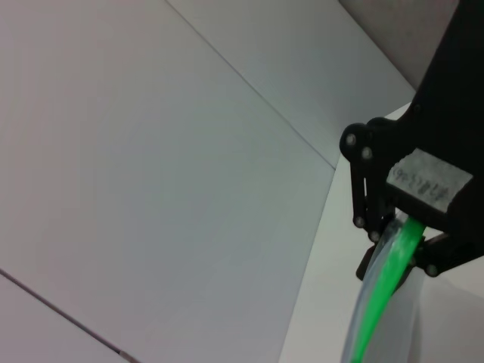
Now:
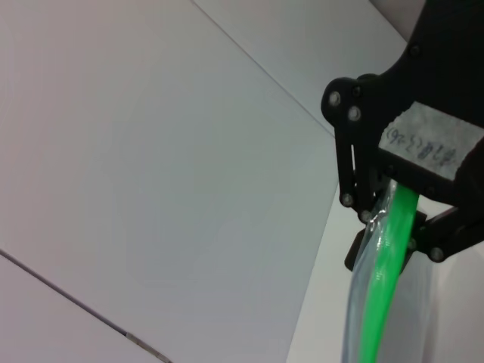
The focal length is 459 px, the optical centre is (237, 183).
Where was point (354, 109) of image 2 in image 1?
[367, 149]
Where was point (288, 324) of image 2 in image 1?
[282, 325]
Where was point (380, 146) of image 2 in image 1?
[388, 181]
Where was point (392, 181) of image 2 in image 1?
[396, 208]
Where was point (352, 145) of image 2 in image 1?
[364, 178]
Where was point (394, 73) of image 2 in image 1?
[401, 124]
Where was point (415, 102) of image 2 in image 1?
[416, 148]
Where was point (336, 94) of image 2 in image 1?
[352, 136]
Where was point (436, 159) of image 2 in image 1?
[433, 194]
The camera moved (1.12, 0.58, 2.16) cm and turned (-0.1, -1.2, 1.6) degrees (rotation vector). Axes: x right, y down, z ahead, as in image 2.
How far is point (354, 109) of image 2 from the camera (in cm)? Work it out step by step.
Match in image 1: (367, 149)
Lens distortion: small
Corrected for the turn = (367, 149) rotated by (0.1, 1.2, -1.6) degrees = (376, 144)
Parallax in y = 144 - 109 = 35 px
Pixels from centre = 144 - 183 = -39 px
Depth = (focal length * move down - pixels from centre * move ahead) / parallax = (459 * 0.58 - (-39) * 2.16) / 35 = (266.22 - (-84.24)) / 35 = 350.46 / 35 = 10.0 cm
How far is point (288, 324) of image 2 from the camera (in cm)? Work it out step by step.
Match in image 1: (282, 325)
Lens distortion: small
Corrected for the turn = (282, 325) rotated by (0.1, 1.2, -1.6) degrees = (296, 323)
Parallax in x = 296 - 288 = 8 px, too small to triangulate
Depth by eye ≈ 49.2 cm
